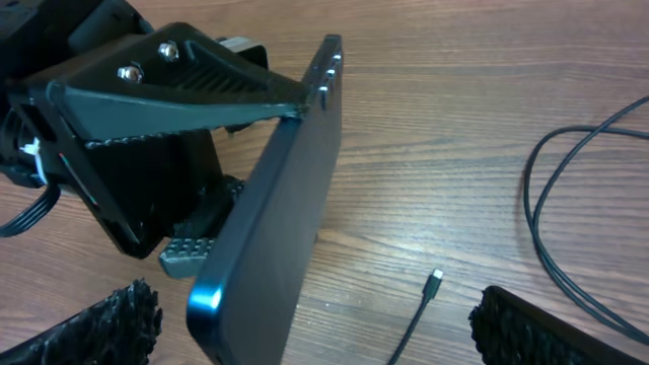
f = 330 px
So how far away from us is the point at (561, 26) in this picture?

That's 0.373 m.

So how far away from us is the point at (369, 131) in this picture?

That's 0.387 m.

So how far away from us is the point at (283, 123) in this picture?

That's 0.111 m.

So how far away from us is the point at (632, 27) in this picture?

That's 0.353 m.

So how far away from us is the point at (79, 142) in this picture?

That's 0.118 m.

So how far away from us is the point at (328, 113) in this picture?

That's 0.151 m.

